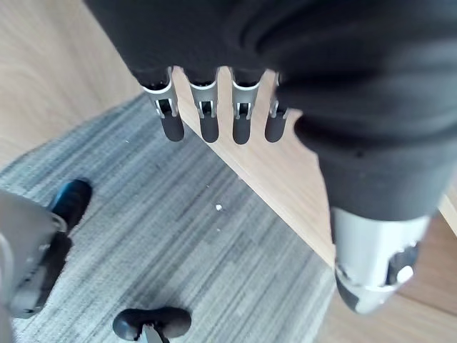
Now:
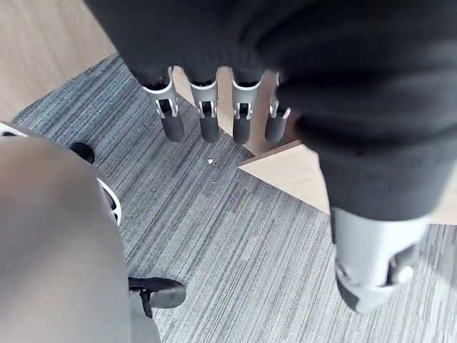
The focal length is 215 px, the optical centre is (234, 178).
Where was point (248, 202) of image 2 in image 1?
[251, 253]
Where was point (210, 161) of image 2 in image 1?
[218, 206]
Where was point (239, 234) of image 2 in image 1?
[237, 287]
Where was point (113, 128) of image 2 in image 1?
[124, 166]
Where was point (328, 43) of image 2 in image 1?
on the gripper
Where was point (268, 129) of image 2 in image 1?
on the gripper
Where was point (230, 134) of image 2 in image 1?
[243, 180]
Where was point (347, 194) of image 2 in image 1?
on the gripper
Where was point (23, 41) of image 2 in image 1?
[33, 102]
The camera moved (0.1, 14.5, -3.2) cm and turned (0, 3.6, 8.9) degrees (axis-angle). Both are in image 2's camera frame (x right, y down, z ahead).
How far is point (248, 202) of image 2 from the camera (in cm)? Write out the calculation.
In image 1: (251, 253)
Lens distortion: small
With the camera's turn undone = (251, 253) rotated by (0, -3.6, -8.9) degrees = (249, 250)
Shift in y = 250 - 202 = 48 px
Pixels from centre = 250 - 178 = 72 px
Depth = (focal length * move down - pixels from centre * move ahead) / shift = (215 * 14.5 - 72 * (-3.2)) / 48 = (3117.5 - (-230.4)) / 48 = 3347.9 / 48 = 69.7 cm
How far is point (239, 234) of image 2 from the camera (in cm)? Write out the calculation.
In image 1: (237, 287)
Lens distortion: small
With the camera's turn undone = (237, 287) rotated by (0, -3.6, -8.9) degrees = (240, 286)
Shift in y = 286 - 234 = 52 px
Pixels from centre = 286 - 178 = 108 px
Depth = (focal length * move down - pixels from centre * move ahead) / shift = (215 * 14.5 - 108 * (-3.2)) / 52 = (3117.5 - (-345.6)) / 52 = 3463.1 / 52 = 66.6 cm
